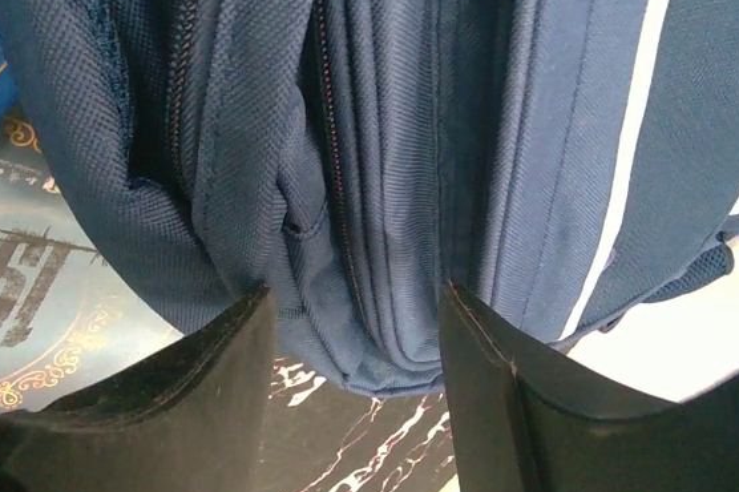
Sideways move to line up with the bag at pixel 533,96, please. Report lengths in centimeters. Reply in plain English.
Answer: With respect to the gripper tips, the lateral displacement of the bag at pixel 533,96 is 4.2 cm to the right.
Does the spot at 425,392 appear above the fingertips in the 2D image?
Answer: No.
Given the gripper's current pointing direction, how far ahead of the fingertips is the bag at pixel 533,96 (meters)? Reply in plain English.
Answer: The gripper's remaining advance to be level with the bag at pixel 533,96 is 0.026 m.
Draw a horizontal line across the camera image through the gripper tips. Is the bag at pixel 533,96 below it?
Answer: No.
